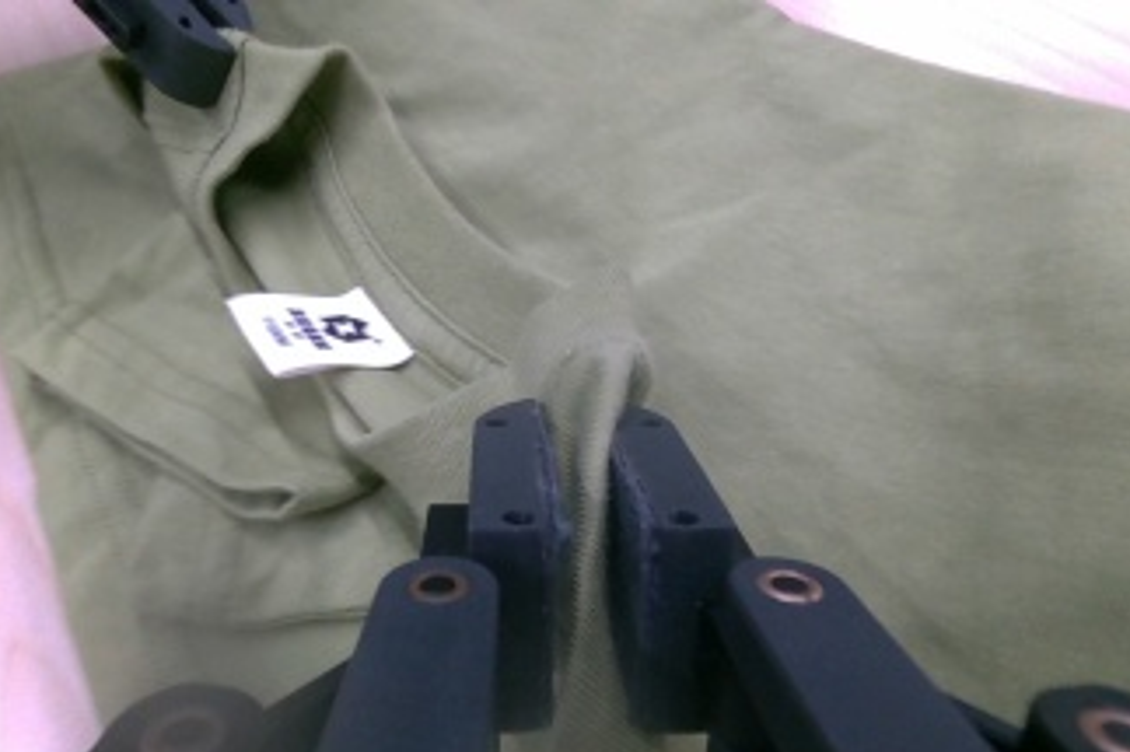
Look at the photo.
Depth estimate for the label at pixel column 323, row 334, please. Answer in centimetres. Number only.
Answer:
17
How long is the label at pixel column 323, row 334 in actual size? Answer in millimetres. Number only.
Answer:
32
